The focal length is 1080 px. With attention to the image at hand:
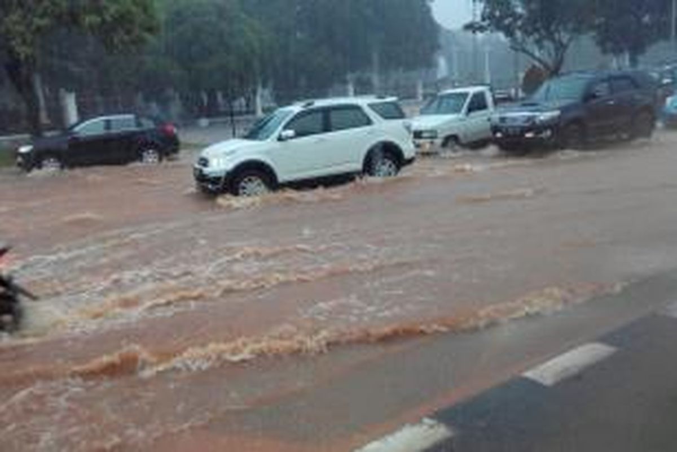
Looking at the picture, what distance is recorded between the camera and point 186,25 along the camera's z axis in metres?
53.2

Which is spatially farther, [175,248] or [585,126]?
[585,126]

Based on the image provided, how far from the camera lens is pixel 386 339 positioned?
8039mm

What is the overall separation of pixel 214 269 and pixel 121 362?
3.93m

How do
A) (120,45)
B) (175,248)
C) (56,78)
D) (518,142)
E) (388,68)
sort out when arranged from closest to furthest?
(175,248)
(518,142)
(120,45)
(56,78)
(388,68)

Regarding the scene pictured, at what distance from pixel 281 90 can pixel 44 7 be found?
3454 cm

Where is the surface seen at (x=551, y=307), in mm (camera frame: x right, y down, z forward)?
(1730, 658, 8758)

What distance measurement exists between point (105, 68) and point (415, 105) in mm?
20388

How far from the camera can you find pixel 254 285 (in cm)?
1062

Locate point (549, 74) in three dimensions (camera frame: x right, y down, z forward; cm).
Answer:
(940, -674, 4797)

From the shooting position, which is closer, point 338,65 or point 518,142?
point 518,142

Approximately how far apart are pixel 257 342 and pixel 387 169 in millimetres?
11960

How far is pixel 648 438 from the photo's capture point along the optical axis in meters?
5.52

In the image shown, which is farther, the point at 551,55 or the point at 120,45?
the point at 551,55

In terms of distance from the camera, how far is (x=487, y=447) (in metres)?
5.55

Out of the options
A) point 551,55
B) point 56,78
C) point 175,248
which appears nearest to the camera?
point 175,248

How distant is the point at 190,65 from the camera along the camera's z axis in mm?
53312

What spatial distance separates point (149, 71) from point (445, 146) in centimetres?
2942

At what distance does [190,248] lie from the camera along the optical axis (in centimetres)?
1354

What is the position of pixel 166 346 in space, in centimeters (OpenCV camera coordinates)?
(-132, 92, 826)

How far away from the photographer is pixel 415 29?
7081 centimetres

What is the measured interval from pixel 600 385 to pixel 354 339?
7.14ft

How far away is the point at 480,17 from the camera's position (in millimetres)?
52406
